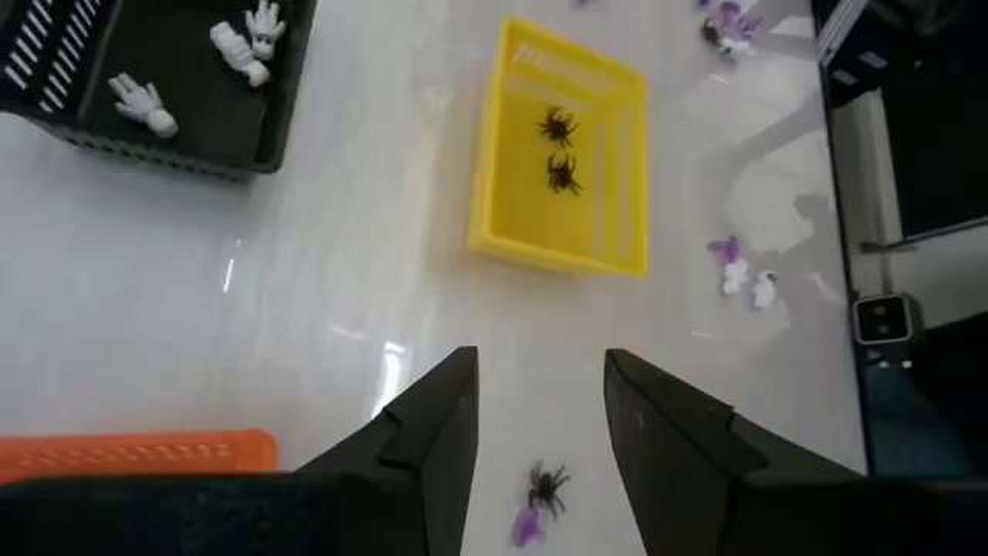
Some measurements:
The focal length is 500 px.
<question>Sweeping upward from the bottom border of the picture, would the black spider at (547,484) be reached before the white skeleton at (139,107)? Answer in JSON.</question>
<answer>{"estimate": "yes"}</answer>
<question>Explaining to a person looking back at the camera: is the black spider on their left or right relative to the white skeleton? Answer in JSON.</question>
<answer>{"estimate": "left"}</answer>
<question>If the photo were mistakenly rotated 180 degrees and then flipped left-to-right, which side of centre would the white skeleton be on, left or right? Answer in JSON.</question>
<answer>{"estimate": "left"}</answer>
